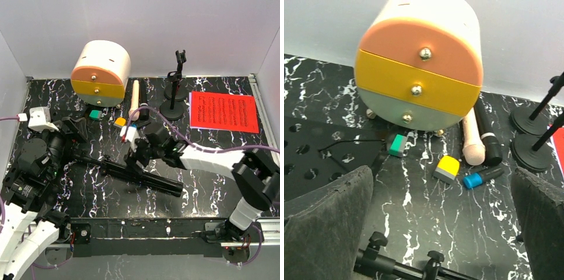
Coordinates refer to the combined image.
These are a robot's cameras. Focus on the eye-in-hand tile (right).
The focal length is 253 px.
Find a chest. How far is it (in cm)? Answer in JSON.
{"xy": [418, 70], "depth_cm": 42.0}
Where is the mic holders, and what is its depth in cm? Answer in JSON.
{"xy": [530, 152], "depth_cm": 62.5}
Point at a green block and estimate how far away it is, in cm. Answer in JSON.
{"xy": [397, 144], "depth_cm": 51.1}
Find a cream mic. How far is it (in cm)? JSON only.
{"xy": [472, 140], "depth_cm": 55.7}
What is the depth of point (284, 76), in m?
0.558
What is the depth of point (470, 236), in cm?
46.3
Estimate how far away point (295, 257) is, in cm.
7.5
